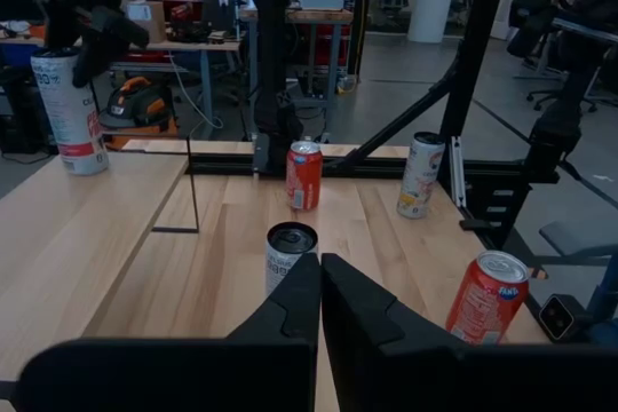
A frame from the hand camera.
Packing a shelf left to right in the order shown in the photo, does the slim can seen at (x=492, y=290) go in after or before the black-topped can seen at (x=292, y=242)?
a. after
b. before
a.
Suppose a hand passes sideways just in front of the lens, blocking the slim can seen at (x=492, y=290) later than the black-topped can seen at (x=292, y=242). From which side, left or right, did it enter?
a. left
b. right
a.
